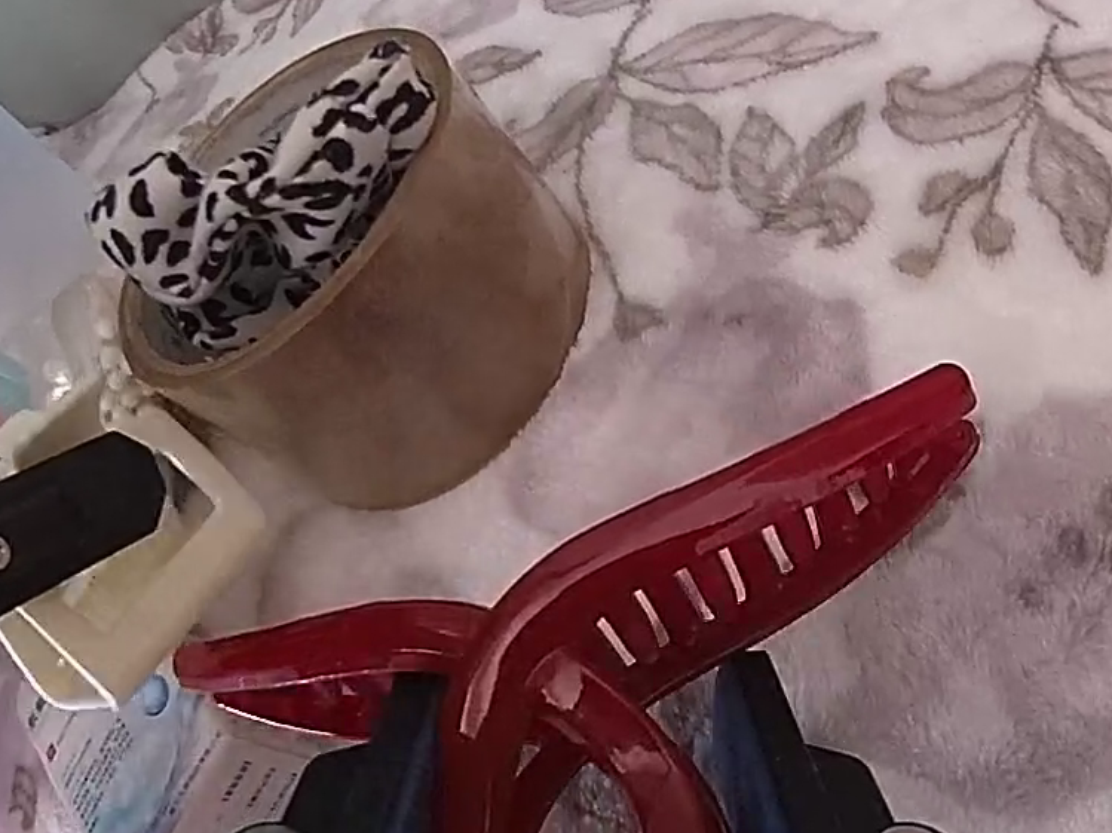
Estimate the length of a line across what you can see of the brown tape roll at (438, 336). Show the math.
Real size ≈ 7.3 cm
Edge pixels: (266, 450), (475, 97)
Size in pixels = √((475 − 266)² + (450 − 97)²) = 410 px
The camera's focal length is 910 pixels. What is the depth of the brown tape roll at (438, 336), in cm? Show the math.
Depth = focal length × real size ÷ size in pixels = 910 × 7.3 ÷ 410 = 16.2 cm
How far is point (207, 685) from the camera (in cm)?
12.5
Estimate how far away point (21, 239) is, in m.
0.230
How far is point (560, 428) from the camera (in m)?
0.169
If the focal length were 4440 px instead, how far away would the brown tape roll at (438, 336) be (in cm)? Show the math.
Depth = focal length × real size ÷ size in pixels = 4440 × 7.3 ÷ 410 = 79.1 cm
